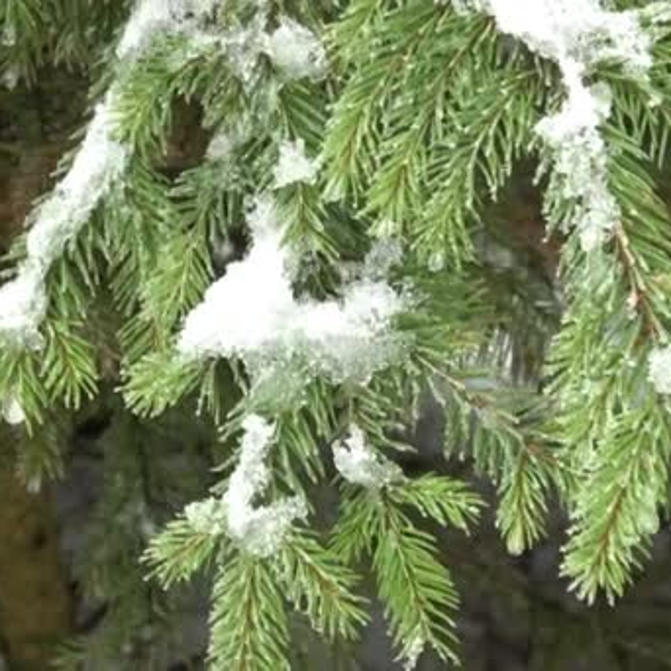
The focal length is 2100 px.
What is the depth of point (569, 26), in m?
0.820
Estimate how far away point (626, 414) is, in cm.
78.9
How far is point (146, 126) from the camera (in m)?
0.923
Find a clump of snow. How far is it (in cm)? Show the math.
Location: (55, 232)
Opposite edges: (0, 338), (114, 93)
Span in the image = √((114 − 0)² + (338 − 93)²) = 270 px
Actual span ≈ 12.0 cm
Depth = focal length × actual span ÷ span in the image = 2100 × 12.0 ÷ 270 = 93.3 cm
